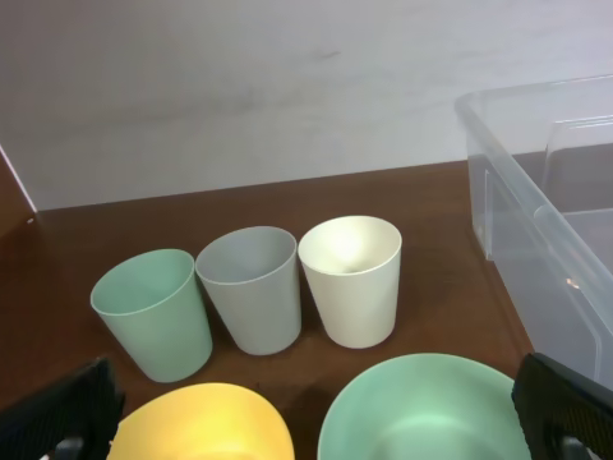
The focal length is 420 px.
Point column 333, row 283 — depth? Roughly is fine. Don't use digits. Two hundred seventy-eight millimetres.
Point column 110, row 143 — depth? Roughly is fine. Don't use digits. Six hundred forty-one millimetres.
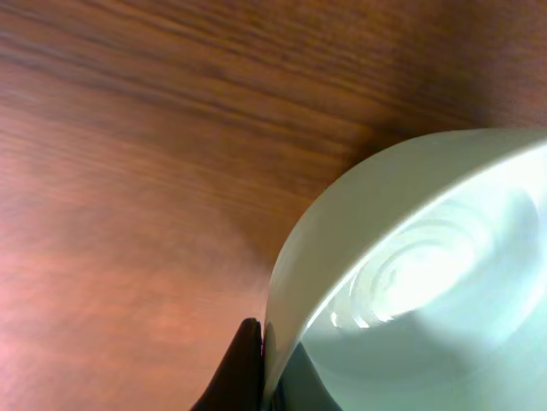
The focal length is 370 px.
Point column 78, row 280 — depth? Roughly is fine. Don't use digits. One hundred twenty-six millimetres.
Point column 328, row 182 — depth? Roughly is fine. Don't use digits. One hundred twenty-three millimetres.
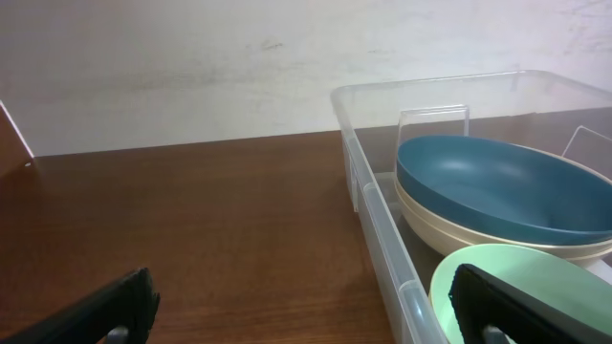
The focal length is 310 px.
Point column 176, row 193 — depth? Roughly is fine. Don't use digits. Four hundred seventy-four millimetres.
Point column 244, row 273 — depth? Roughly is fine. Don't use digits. Three hundred twenty-four millimetres.
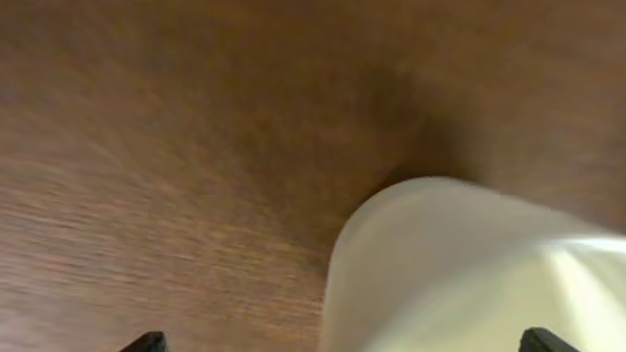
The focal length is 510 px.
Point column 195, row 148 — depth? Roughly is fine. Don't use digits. One hundred fifty millimetres.
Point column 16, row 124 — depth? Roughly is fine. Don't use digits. One hundred forty-eight millimetres.
